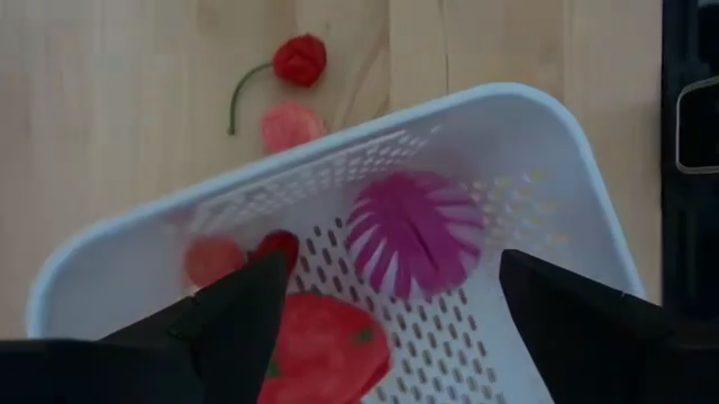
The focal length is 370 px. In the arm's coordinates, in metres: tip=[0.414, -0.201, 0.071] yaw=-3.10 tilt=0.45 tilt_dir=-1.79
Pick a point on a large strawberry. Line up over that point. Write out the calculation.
Large strawberry: pixel (327, 348)
Spot straight below the gripper: (373, 259)
Offset right in the image ≈ -0.019 m
Offset up in the image ≈ -0.037 m
Image right, in the arm's axes = (cos(yaw), sin(yaw)) = (cos(-3.10), sin(-3.10)) = (-0.999, -0.042)
Image up, in the arm's axes = (-sin(yaw), cos(yaw)) = (0.042, -0.999)
Move = offset right × image right + offset up × image up = -0.019 × (-0.999, -0.042) + (-0.037) × (0.042, -0.999) = (0.017, 0.038) m
Target = tip + move = (0.414, -0.201) + (0.017, 0.038) = (0.431, -0.163) m
Length of the move = √(0.017² + 0.038²) = 0.042 m
Lined up already (within 0.02 m)? 0.042 ≥ 0.02, so no
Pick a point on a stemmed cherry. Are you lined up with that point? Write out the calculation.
Stemmed cherry: pixel (300, 58)
Spot straight below the gripper: (373, 259)
Offset right in the image ≈ -0.032 m
Offset up in the image ≈ 0.090 m
Image right, in the arm's axes = (cos(yaw), sin(yaw)) = (cos(-3.10), sin(-3.10)) = (-0.999, -0.042)
Image up, in the arm's axes = (-sin(yaw), cos(yaw)) = (0.042, -0.999)
Move = offset right × image right + offset up × image up = -0.032 × (-0.999, -0.042) + 0.090 × (0.042, -0.999) = (0.036, -0.089) m
Target = tip + move = (0.414, -0.201) + (0.036, -0.089) = (0.450, -0.290) m
Length of the move = √(0.036² + (-0.089)²) = 0.096 m
Lined up (within 0.02 m)? 0.096 ≥ 0.02, so no
